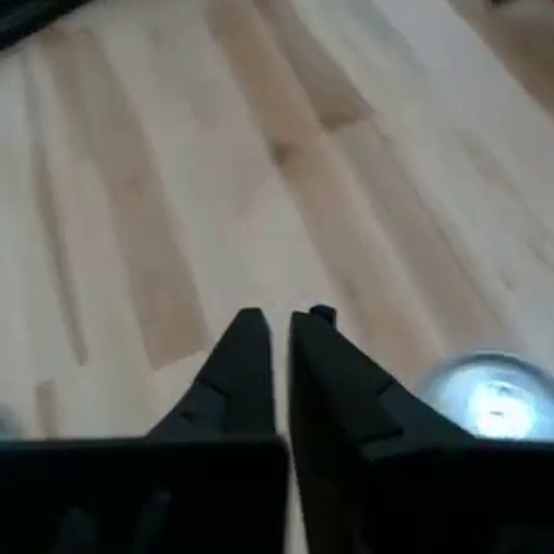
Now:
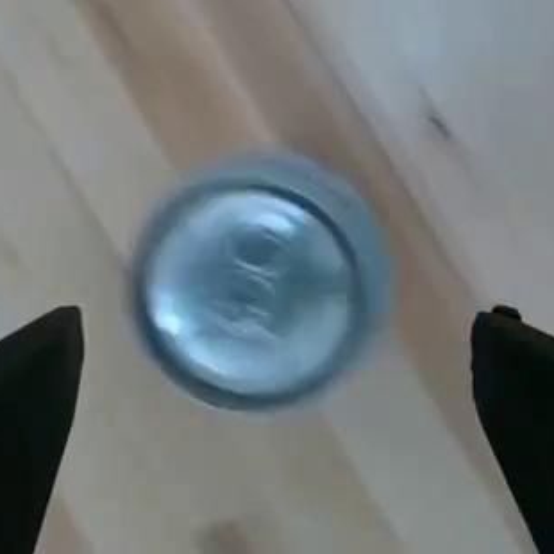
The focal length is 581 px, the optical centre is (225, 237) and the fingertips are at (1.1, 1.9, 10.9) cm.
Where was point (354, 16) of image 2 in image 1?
[533, 315]
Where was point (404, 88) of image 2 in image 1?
out of view
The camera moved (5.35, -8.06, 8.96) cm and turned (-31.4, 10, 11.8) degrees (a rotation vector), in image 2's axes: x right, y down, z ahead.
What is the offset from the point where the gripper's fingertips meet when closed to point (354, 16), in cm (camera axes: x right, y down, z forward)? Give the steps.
Match in image 1: (533, 315)
Lens distortion: small
With the camera's turn undone = (533, 315) rotated by (31.4, -10, -11.8) degrees = (412, -70)
Parallax in y = -70 - 16 = -86 px
Pixels from centre = -70 - 237 = -307 px
Depth = (focal length · move down - pixels from centre · move ahead) / parallax = (581 · (-8.06) - (-307) · 8.96) / (-86) = (-4682.86 - (-2750.72)) / (-86) = -1932.14 / (-86) = 22.5 cm
Right of the camera = (x - centre x) · depth / focal length = (354 - 225) · 22.5 / 581 = 5.0 cm
Down from the camera = (y - centre y) · depth / focal length = (16 - 237) · 22.5 / 581 = -8.6 cm
From the fingertips = (right, down, depth) - fingertips = (5.0, -8.6, 22.5) - (1.1, 1.9, 10.9) = (3.9, -10.5, 11.6) cm
Would the fingertips close on that exact spot? no
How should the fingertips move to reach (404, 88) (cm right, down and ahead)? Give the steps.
Match in image 1: out of view, so can't triangulate
Estimated depth ≈ 23.0 cm
Right of the camera = (x - centre x) · depth / focal length = (404 - 225) · 23.0 / 581 = 7.1 cm
Down from the camera = (y - centre y) · depth / focal length = (88 - 237) · 23.0 / 581 = -5.9 cm
From the fingertips = (right, down, depth) - fingertips = (7.1, -5.9, 23.0) - (1.1, 1.9, 10.9) = (6.0, -7.8, 12.1) cm
Would the fingertips close on that exact spot? no
